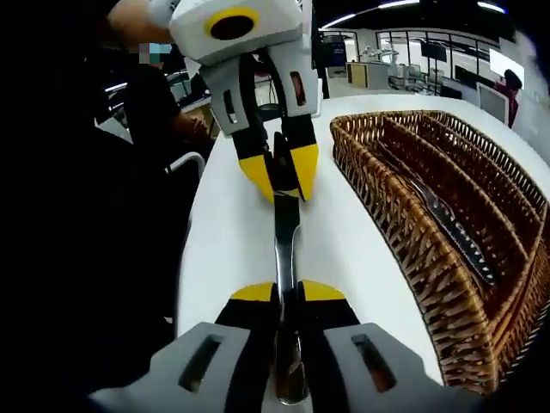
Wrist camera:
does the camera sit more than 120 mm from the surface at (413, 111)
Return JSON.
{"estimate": true}
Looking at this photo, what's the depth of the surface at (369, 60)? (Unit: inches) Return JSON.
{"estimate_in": 149.5}
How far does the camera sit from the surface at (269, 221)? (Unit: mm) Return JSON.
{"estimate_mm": 175}
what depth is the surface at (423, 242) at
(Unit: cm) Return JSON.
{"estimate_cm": 8.3}
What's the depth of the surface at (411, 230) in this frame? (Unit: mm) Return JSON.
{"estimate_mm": 94}
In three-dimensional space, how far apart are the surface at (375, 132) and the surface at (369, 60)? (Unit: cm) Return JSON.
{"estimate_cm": 592.4}
